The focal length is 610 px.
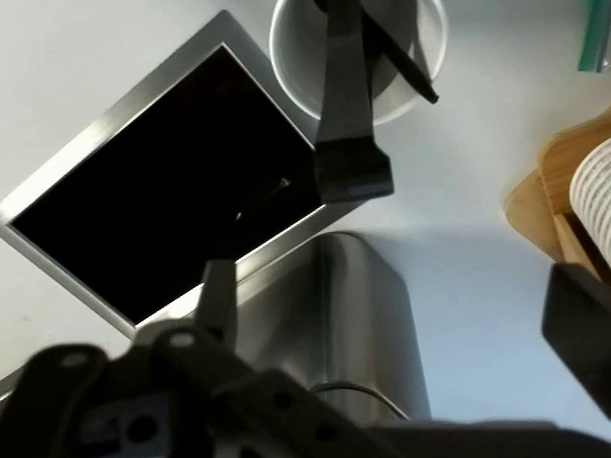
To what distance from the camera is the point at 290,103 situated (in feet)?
1.492

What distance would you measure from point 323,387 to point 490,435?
0.293 meters

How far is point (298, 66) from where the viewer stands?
0.332 metres

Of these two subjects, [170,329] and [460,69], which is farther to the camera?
[460,69]

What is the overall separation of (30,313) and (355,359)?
1.162ft

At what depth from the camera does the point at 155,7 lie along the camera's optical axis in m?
0.417

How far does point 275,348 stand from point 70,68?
0.840ft

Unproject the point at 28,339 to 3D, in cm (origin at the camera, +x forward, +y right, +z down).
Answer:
(60.9, -28.0, 11.2)

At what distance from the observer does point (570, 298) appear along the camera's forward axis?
0.155 m

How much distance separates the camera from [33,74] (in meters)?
0.445

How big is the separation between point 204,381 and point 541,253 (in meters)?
0.475

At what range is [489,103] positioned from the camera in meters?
0.453

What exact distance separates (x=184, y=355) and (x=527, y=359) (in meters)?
0.557

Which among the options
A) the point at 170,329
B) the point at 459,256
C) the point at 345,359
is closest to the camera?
the point at 170,329

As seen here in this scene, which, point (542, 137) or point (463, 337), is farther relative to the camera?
point (463, 337)

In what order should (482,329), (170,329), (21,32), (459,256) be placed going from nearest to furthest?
(170,329) → (21,32) → (459,256) → (482,329)

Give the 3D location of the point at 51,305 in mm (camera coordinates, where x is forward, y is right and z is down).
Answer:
(581, -246, 74)

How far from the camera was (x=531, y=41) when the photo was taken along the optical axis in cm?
42.6

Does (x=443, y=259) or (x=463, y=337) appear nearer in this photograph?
(x=443, y=259)

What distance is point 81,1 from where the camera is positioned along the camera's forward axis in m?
0.414

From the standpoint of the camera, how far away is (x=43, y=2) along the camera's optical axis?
1.360ft

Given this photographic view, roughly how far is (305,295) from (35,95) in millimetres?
257

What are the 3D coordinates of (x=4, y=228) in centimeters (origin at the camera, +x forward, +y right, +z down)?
(52.8, -26.5, -0.1)
